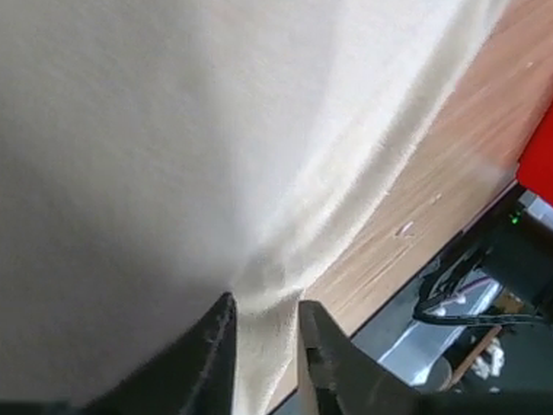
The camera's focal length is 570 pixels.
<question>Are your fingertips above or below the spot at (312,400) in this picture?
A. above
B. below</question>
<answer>A.</answer>
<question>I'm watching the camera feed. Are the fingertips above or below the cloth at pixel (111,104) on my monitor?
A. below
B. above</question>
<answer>A.</answer>
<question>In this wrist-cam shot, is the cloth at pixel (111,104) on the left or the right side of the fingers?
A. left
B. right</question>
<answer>A.</answer>
